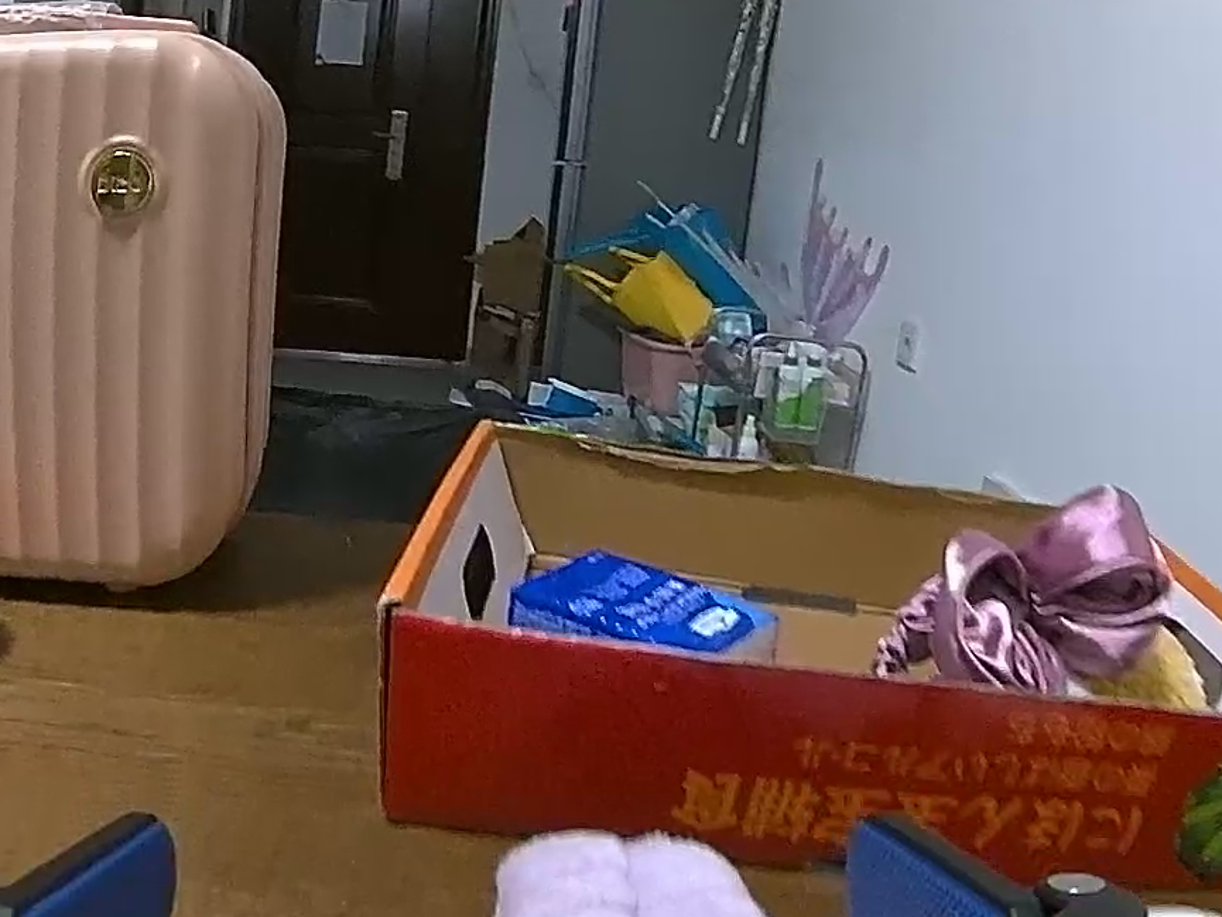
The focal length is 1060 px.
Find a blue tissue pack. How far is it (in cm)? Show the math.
Pixel: (609, 598)
Opposite edges: (519, 584), (775, 621)
Size in the image = √((775 - 519)² + (621 - 584)²) = 259 px
True size ≈ 8.3 cm
Distance from the camera = focal length × true size / size in the image = 1060 × 8.3 / 259 = 34.0 cm
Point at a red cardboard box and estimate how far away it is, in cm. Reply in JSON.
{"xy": [516, 732], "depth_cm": 29.3}
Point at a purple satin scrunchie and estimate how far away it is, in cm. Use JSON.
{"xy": [1072, 605], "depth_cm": 32.3}
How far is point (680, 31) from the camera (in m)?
2.662
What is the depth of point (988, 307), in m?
1.497
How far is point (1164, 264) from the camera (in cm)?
104.8
